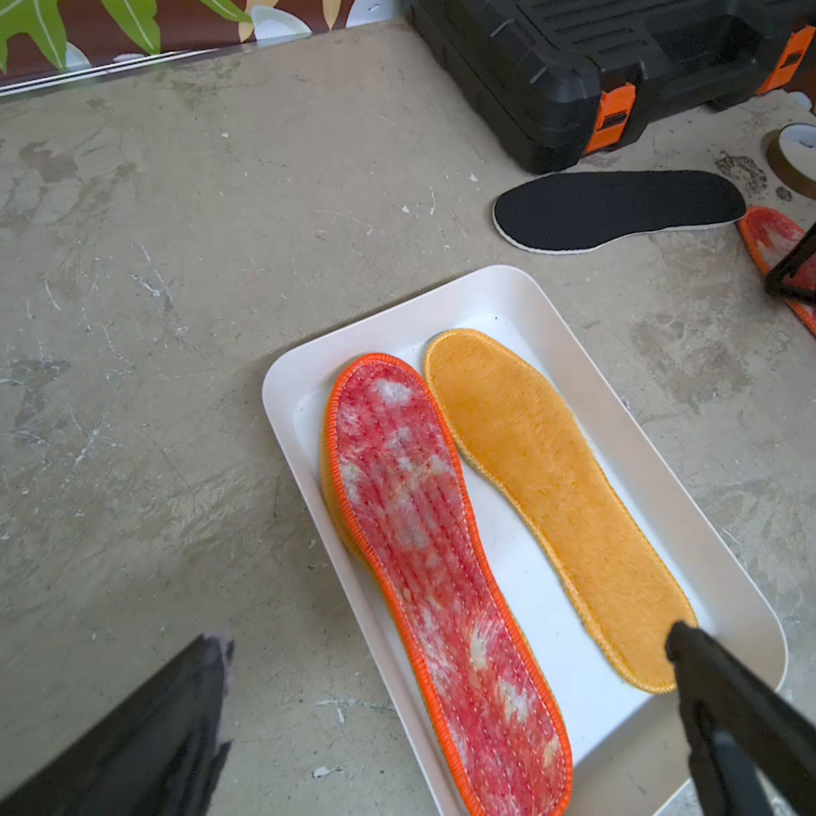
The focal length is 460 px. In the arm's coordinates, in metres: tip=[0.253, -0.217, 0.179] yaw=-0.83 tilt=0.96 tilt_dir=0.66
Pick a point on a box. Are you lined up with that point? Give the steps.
Box: at (512, 557)
Where the gripper would land if lowered vertically: (420, 659)
Gap right in the image ~ 0.052 m
Gap up in the image ~ 0.049 m
Image right, in the arm's axes = (cos(yaw), sin(yaw)) = (cos(-0.83), sin(-0.83)) = (0.675, -0.738)
Image up, in the arm's axes = (-sin(yaw), cos(yaw)) = (0.738, 0.675)
Move = gap right * image right + gap up * image up = 0.052 * (0.675, -0.738) + 0.049 * (0.738, 0.675) = (0.071, -0.005) m
Goal = tip + move = (0.253, -0.217) + (0.071, -0.005) = (0.324, -0.222) m
Distance to move = sqrt(0.071**2 + (-0.005)**2) = 0.071 m
Lined up (within 0.02 m)? 0.071 >= 0.02, so no
